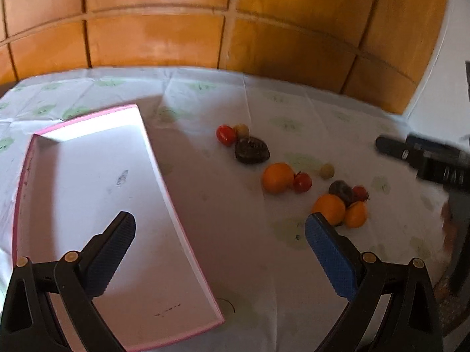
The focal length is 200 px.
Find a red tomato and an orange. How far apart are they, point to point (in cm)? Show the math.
Red tomato: pixel (225, 135), depth ≈ 28.9 cm
Orange: pixel (329, 205), depth ≈ 20.8 cm
Offset across the image ≈ 14.8 cm
Depth offset = 28.9 - 20.8 = 8.1 cm
Distance = sqrt(offset across the image^2 + depth offset^2) = sqrt(14.8^2 + 8.1^2) = 16.9 cm
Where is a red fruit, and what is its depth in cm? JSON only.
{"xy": [301, 181], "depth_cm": 24.8}
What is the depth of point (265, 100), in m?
0.414
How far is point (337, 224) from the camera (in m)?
0.202
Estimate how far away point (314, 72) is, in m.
0.498
